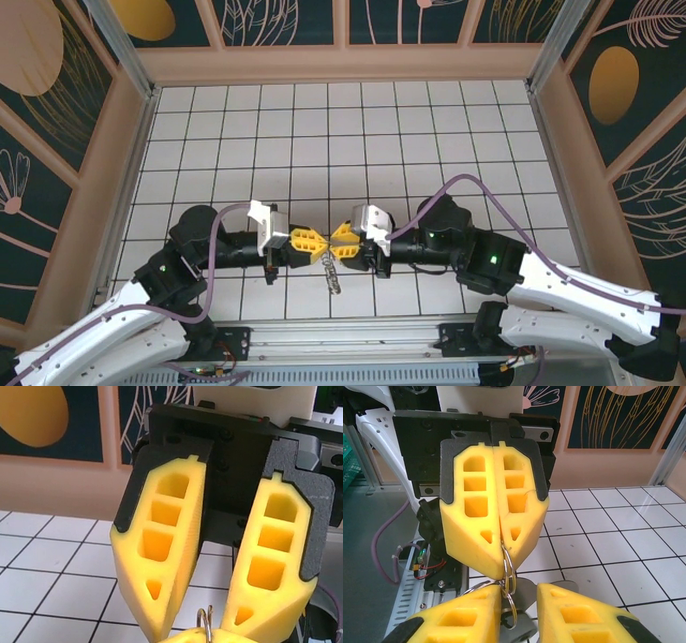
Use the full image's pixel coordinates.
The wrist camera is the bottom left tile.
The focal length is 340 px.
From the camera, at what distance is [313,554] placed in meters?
0.107

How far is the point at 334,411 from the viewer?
237 millimetres

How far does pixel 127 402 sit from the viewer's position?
718 millimetres

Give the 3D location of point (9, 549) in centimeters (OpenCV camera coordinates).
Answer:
(-30.6, 6.6, 67.1)

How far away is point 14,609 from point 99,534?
0.774ft

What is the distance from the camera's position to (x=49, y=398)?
2.436ft

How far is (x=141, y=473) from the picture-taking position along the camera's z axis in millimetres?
129

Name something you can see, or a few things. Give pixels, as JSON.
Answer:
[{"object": "thin silver metal keyring", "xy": [207, 623]}]

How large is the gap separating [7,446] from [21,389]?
0.136 meters

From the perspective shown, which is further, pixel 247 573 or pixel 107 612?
pixel 107 612

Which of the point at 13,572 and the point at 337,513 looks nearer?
the point at 337,513

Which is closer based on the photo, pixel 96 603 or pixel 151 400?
pixel 96 603

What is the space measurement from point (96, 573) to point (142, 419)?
0.335m

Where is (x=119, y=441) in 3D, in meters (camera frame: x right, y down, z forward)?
(-0.112, -0.158, 0.760)

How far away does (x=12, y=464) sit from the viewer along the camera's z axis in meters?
0.826

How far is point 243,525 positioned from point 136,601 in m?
0.077

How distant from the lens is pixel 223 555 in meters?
0.664

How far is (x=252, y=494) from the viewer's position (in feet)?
0.507
